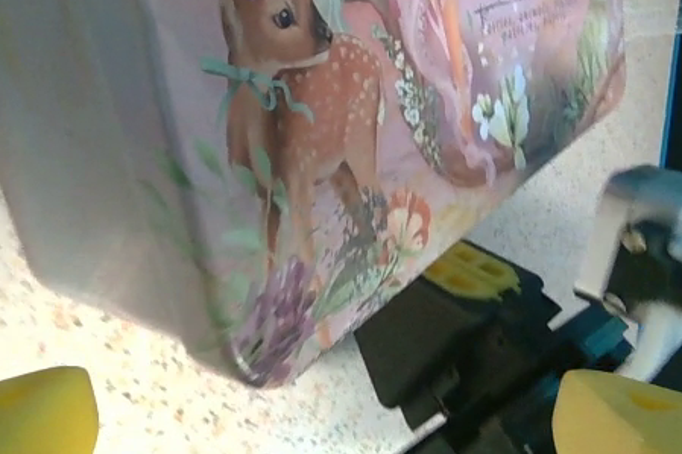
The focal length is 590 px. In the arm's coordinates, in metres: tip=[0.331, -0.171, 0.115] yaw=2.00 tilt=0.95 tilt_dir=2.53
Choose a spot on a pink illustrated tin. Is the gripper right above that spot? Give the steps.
Pink illustrated tin: at (331, 47)
Spot straight below the gripper: (246, 372)
Offset right in the picture ≈ 0.022 m
Offset up in the picture ≈ 0.060 m
Picture right, in the arm's axes = (cos(yaw), sin(yaw)) = (cos(2.00), sin(2.00)) = (-0.416, 0.909)
Picture up, in the arm's axes = (-sin(yaw), cos(yaw)) = (-0.909, -0.416)
Move = offset right × picture right + offset up × picture up = 0.022 × (-0.416, 0.909) + 0.060 × (-0.909, -0.416) = (-0.064, -0.005) m
Goal = tip + move = (0.331, -0.171) + (-0.064, -0.005) = (0.267, -0.176) m
Length of the move = √((-0.064)² + (-0.005)²) = 0.064 m
Lined up (within 0.02 m)? 0.064 ≥ 0.02, so no
